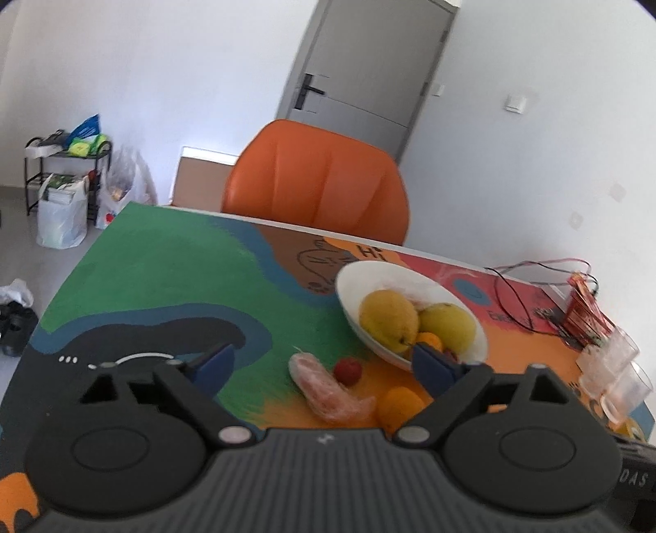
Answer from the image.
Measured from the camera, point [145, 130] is 146.9 cm away.
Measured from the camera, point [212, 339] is 26.2 cm away.
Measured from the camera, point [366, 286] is 38.8 cm away.
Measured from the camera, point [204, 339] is 25.9 cm away.
